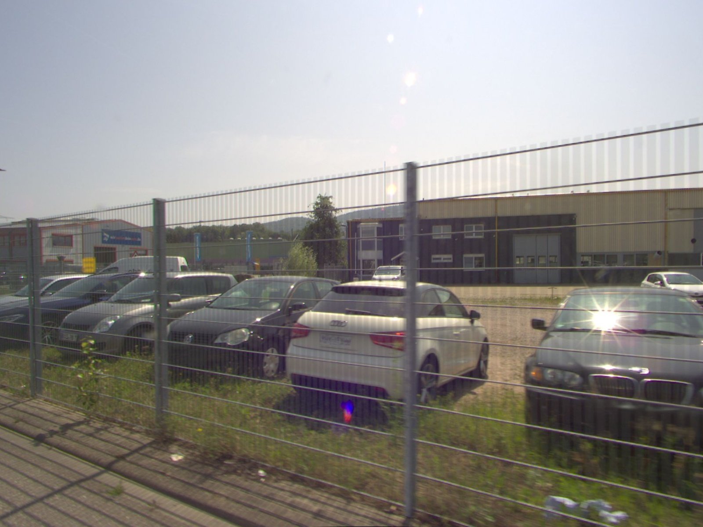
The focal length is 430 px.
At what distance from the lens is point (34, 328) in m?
5.29

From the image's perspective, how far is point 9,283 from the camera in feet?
18.6

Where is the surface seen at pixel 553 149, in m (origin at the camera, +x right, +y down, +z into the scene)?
(1.03, -0.55, 2.17)

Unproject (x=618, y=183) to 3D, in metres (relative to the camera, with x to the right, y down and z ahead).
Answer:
(1.27, -0.36, 2.01)

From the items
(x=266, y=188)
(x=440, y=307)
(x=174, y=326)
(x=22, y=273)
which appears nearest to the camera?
(x=440, y=307)

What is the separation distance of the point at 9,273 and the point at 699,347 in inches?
298

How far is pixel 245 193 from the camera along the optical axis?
129 inches

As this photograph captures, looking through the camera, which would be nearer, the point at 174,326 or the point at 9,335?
the point at 174,326

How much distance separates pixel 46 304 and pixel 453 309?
4925mm

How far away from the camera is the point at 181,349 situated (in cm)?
569

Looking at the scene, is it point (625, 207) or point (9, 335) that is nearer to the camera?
point (9, 335)

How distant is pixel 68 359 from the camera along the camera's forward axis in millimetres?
7568

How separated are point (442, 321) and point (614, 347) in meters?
1.96

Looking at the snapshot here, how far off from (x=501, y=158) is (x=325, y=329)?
2.79 meters

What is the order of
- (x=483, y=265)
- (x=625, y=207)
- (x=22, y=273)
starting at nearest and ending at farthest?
(x=22, y=273), (x=625, y=207), (x=483, y=265)

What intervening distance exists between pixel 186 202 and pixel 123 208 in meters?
0.86

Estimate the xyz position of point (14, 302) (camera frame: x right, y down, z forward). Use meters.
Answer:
(-4.25, 0.48, 5.58)

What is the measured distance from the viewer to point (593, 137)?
2044 mm

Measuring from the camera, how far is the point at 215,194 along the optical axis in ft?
11.7

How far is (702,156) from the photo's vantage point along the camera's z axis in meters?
1.82

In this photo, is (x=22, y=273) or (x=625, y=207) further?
(x=625, y=207)

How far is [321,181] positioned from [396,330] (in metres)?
1.95

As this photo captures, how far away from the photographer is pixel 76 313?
482 centimetres
